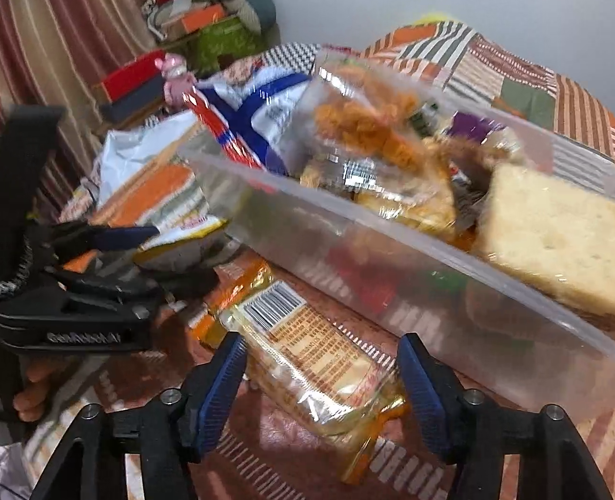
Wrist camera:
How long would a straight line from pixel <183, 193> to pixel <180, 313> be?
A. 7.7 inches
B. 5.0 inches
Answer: B. 5.0 inches
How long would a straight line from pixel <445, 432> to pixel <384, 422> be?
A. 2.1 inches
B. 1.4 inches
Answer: A. 2.1 inches
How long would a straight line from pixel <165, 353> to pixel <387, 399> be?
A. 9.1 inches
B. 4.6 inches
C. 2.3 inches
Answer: B. 4.6 inches
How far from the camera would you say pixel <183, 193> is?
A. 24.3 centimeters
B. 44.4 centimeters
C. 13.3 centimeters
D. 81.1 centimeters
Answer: A. 24.3 centimeters
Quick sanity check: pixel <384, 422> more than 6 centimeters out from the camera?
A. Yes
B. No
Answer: A. Yes
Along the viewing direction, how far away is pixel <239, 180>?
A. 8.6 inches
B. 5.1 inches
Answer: B. 5.1 inches
